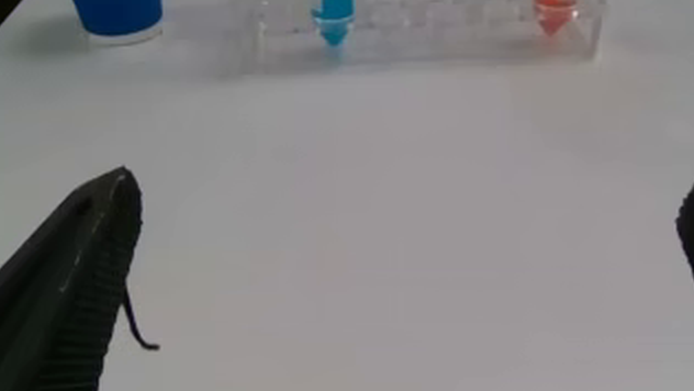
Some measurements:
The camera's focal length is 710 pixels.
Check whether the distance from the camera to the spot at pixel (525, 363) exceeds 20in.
no

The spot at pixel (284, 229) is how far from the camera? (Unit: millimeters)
approx. 348mm

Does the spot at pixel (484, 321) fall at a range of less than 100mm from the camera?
no

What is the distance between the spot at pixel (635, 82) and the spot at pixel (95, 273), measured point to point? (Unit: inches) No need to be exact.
approx. 17in

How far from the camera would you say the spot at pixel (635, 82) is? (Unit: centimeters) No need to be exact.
approx. 45cm

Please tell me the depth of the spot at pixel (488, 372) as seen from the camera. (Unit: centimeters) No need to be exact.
approx. 28cm

